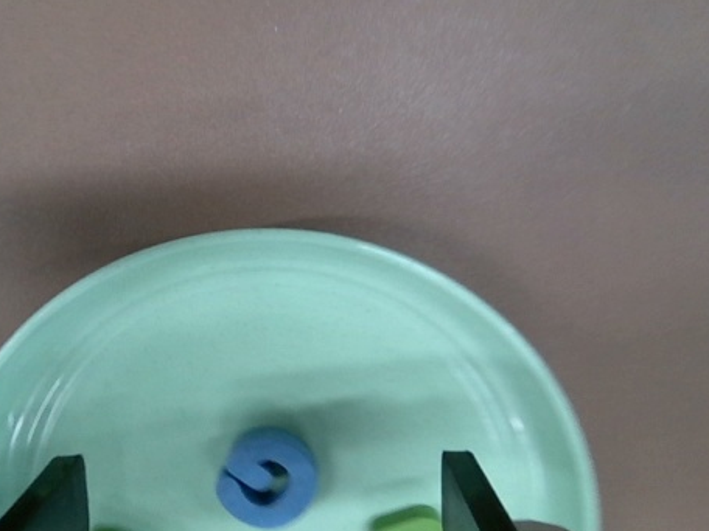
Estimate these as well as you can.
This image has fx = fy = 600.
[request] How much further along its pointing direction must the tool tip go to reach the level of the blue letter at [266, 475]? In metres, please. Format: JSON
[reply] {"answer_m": 0.025}
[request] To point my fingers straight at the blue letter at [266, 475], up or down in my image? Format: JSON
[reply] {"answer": "down"}
